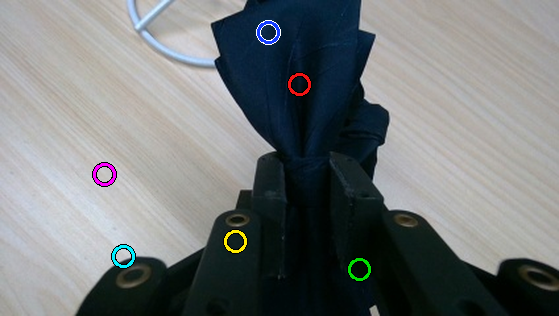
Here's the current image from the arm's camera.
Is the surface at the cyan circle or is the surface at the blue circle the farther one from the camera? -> the surface at the cyan circle
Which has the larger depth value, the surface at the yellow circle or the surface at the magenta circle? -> the surface at the magenta circle
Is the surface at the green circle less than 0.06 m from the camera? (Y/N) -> N
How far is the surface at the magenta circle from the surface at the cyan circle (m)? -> 0.055 m
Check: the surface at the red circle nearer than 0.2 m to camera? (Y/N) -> Y
